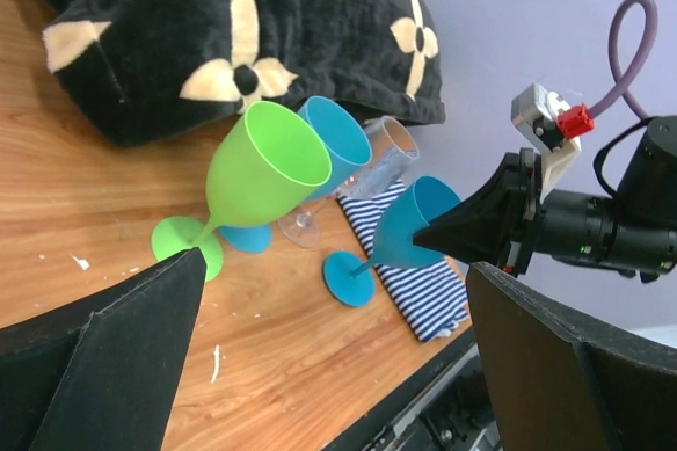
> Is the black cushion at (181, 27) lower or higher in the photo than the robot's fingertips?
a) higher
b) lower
a
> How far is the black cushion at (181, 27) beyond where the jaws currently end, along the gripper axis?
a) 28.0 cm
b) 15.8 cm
a
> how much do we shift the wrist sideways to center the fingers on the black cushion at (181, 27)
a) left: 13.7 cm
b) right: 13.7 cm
a
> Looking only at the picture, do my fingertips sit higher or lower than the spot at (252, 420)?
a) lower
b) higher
b
